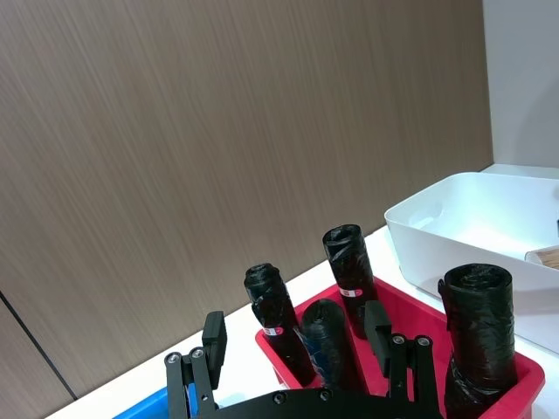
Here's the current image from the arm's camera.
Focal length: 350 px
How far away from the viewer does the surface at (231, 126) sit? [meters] 0.545 meters
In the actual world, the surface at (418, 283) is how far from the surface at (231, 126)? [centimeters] 37.2 centimeters
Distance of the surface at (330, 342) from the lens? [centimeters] 26.3 centimeters
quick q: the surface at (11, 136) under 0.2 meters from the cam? no
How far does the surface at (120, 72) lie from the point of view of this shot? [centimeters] 46.2 centimeters
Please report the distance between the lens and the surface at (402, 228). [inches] 18.8 inches
